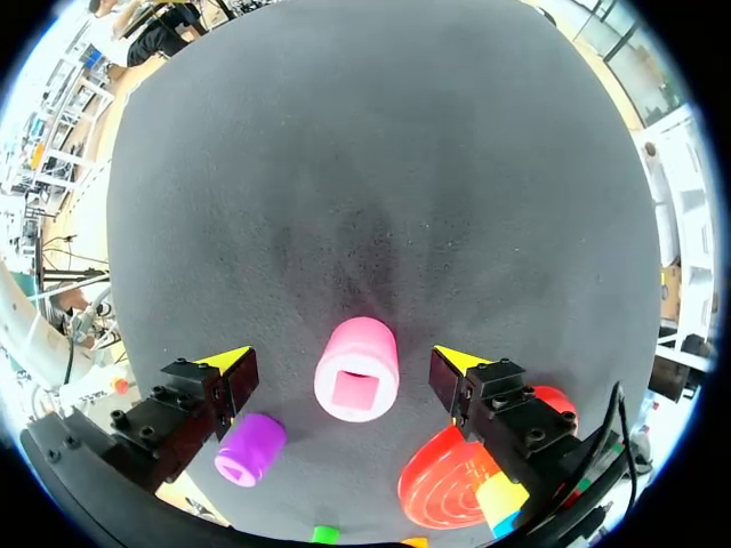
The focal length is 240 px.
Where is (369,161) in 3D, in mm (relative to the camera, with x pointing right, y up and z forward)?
(11, 63, 135)

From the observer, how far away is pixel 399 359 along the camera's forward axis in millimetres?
133

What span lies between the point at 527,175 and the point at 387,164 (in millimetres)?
98

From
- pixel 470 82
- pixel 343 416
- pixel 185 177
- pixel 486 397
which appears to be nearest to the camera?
pixel 486 397

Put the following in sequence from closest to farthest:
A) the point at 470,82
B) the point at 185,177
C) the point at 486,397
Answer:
the point at 486,397 < the point at 470,82 < the point at 185,177

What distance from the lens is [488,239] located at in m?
0.13

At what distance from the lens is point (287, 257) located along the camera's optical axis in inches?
5.53

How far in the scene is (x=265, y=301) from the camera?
0.466 ft

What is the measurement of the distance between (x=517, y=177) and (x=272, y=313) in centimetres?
18.2

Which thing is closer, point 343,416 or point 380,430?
point 343,416

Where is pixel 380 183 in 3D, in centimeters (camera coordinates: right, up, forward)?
(1.7, 4.9, 13.4)

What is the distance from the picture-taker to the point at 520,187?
0.12m

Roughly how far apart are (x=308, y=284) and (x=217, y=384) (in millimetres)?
82

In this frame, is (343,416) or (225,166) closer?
(343,416)

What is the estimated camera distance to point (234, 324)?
14.5cm

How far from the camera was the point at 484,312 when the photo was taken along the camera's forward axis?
0.13 metres

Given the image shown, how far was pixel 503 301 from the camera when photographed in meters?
0.13

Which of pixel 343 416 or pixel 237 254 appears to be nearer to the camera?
pixel 343 416

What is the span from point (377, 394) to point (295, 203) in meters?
0.11

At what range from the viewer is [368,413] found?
86mm

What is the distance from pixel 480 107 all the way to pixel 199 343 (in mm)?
268

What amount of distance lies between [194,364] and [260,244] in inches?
3.49

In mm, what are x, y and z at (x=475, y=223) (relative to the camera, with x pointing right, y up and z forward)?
(73, 26, 128)
